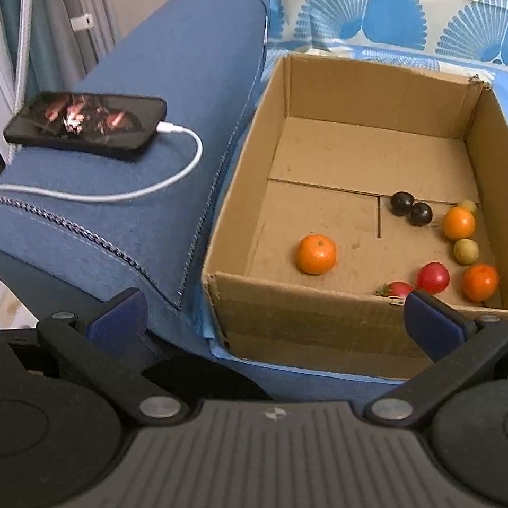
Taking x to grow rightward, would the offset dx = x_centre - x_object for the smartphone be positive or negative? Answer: positive
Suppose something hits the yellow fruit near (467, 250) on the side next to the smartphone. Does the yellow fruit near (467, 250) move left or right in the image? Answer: right
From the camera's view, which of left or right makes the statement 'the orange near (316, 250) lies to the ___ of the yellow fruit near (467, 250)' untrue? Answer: right
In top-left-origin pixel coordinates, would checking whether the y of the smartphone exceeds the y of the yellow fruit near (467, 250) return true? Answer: no
